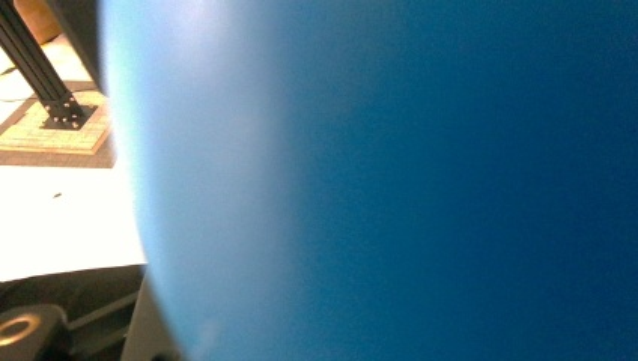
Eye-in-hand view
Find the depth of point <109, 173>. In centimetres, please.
103.4 centimetres
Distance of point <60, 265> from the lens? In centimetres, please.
83.6 centimetres
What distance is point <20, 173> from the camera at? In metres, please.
1.028 metres
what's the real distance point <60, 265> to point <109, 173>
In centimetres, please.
31.3 centimetres
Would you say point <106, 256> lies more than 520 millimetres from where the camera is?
yep
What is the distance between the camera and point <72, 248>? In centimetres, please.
86.7 centimetres
